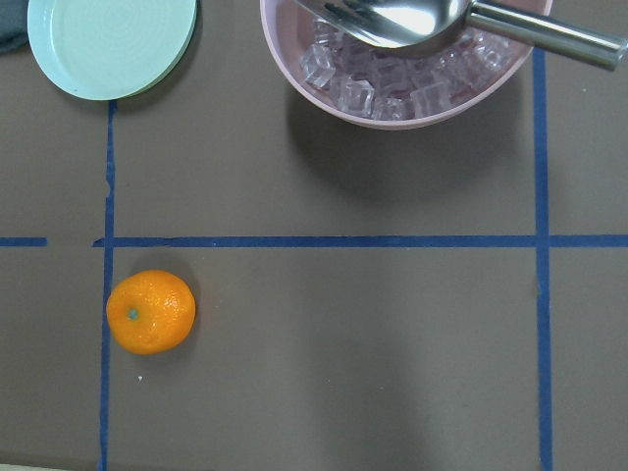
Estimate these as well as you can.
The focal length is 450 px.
camera range to the spot at (125, 396): 444 millimetres
deeper of the spot at (379, 350) and the spot at (58, 65): The spot at (58, 65)
depth at the spot at (303, 446): 408 millimetres
sensor-to-spot at (222, 159) distance: 435 millimetres
range to the spot at (314, 285): 412 millimetres
the spot at (176, 208) observed depth: 442 millimetres
estimated 3D distance, the spot at (58, 65) to the spot at (303, 446): 450 millimetres
